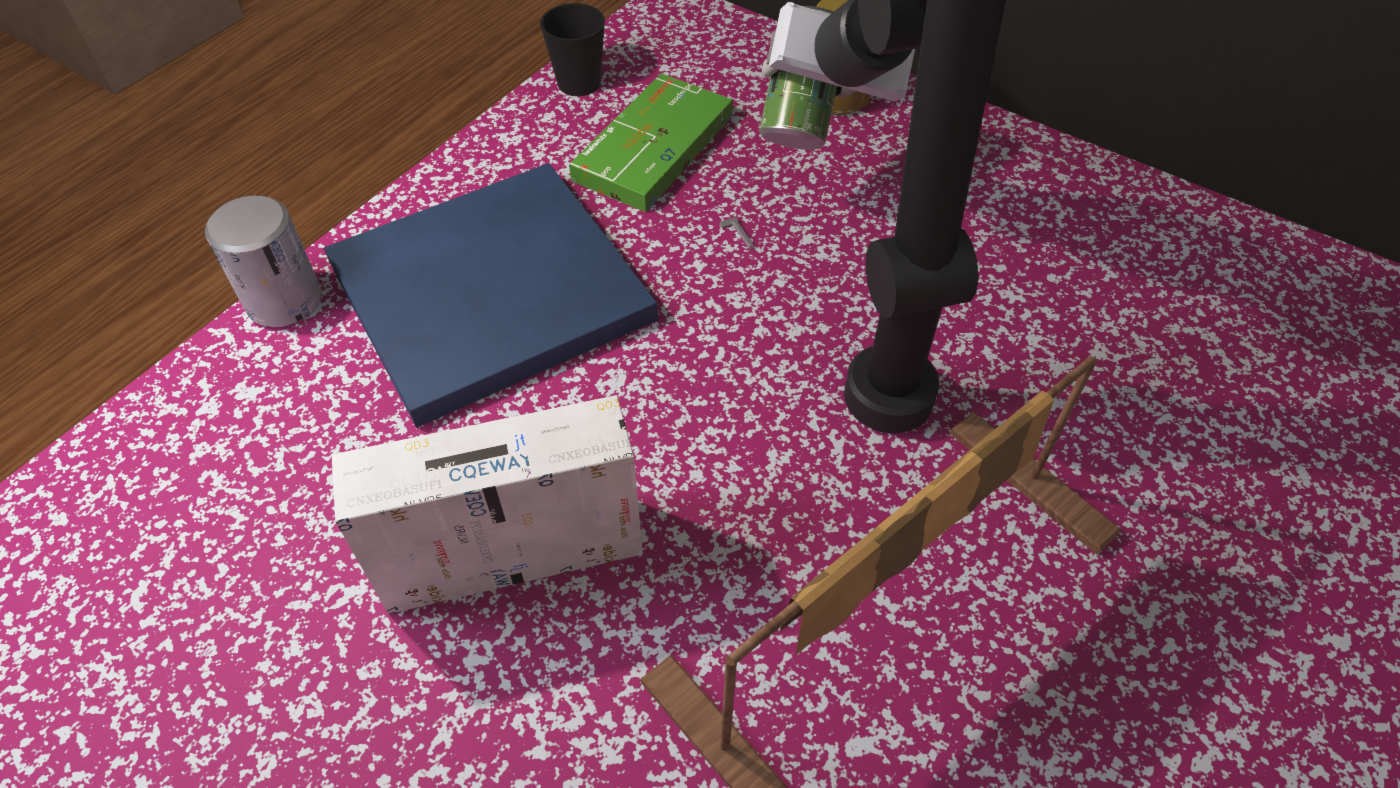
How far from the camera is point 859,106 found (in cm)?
117.7

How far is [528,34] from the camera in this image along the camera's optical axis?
2.641 meters

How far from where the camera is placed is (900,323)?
818 millimetres

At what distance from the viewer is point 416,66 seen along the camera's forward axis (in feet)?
8.385

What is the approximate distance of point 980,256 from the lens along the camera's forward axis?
3.432 ft

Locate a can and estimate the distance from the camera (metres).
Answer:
(264, 260), 0.914 metres

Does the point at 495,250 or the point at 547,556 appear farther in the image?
the point at 495,250

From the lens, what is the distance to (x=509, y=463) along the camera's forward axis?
714 millimetres

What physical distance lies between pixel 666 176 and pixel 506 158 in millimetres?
190

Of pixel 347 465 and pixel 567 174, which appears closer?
pixel 347 465

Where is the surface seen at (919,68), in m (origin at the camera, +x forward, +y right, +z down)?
(0.670, 0.146, -0.217)

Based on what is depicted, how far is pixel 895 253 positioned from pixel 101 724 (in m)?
0.693

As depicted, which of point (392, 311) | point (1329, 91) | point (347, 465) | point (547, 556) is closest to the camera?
point (347, 465)

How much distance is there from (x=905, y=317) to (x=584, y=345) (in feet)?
1.025

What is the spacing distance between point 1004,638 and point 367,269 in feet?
2.234

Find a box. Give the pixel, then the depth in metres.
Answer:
[651,142], 1.115 metres

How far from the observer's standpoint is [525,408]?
0.927 meters

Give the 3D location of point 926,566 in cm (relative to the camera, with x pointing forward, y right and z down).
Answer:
(83.1, 18.7, 14.2)

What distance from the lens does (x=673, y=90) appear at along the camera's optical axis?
1.172 metres
